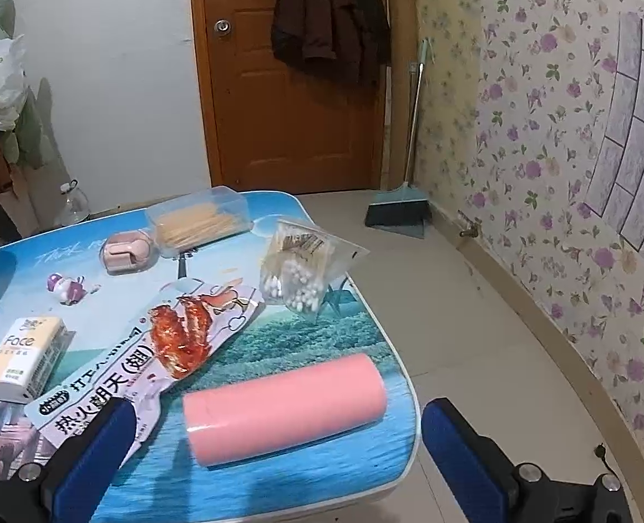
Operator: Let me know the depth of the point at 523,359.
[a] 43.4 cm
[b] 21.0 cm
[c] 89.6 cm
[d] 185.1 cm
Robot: [c]
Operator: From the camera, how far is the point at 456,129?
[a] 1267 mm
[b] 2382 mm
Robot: [a]
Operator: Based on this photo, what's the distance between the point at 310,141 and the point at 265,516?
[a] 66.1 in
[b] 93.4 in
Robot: [a]
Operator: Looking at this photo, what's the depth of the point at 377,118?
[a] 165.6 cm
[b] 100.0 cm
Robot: [a]
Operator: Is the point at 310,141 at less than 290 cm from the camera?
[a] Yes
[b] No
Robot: [a]
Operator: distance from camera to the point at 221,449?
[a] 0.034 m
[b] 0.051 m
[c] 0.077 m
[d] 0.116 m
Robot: [d]
